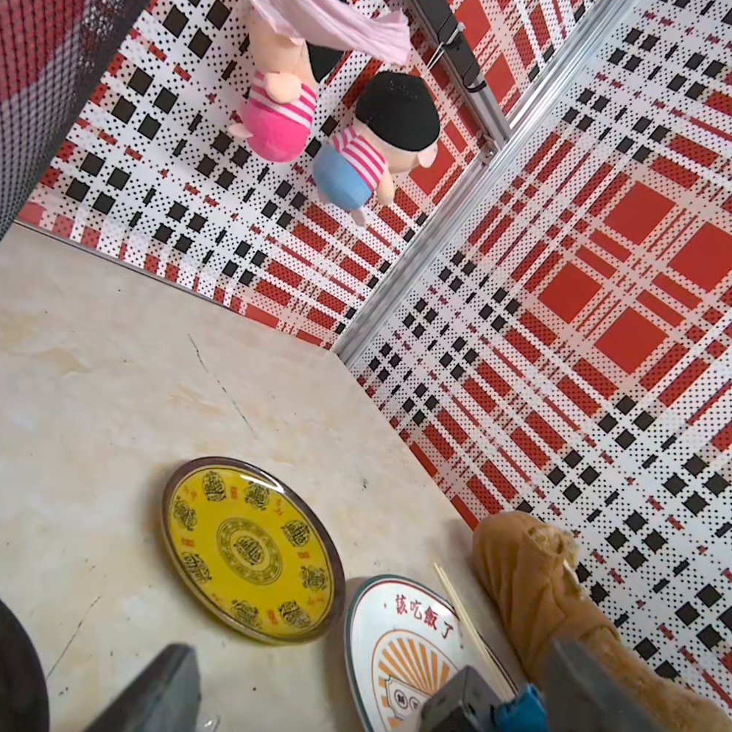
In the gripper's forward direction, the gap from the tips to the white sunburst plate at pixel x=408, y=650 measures 20.2 centimetres.
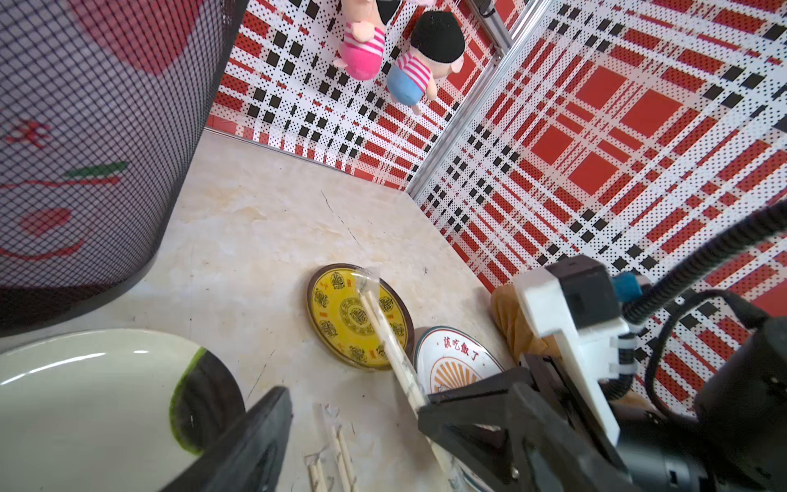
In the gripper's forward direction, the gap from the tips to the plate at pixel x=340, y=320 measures 19.6 centimetres.
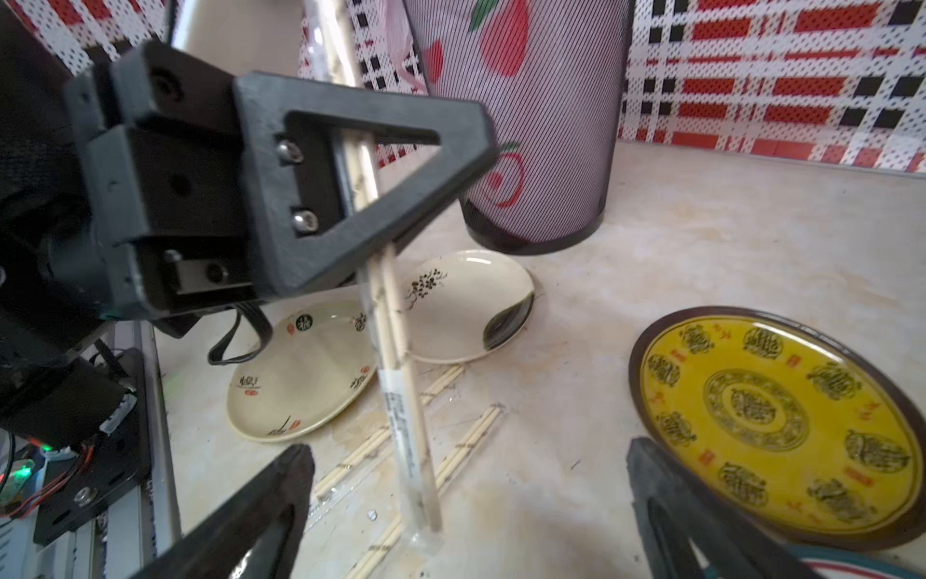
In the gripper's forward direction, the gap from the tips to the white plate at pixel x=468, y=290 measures 25.9 centimetres.
